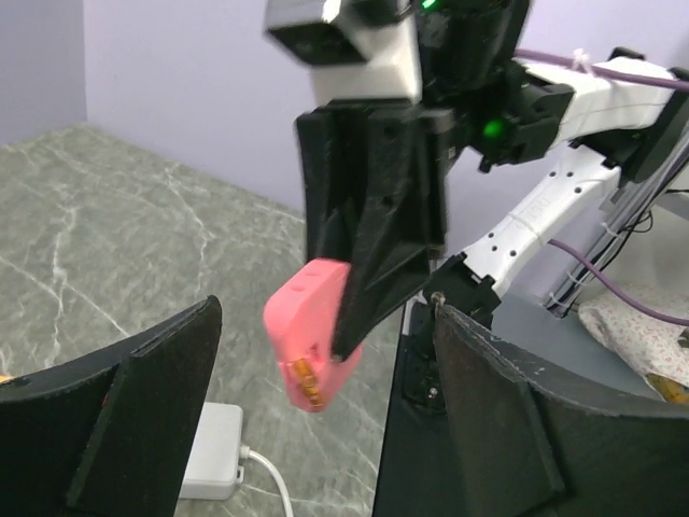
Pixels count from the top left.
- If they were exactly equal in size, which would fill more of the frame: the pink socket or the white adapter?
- The pink socket.
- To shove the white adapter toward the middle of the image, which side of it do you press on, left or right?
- Left.
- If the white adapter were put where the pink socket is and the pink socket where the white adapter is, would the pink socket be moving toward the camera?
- No.
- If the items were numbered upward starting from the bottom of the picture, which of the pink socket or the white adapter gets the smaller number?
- The white adapter.
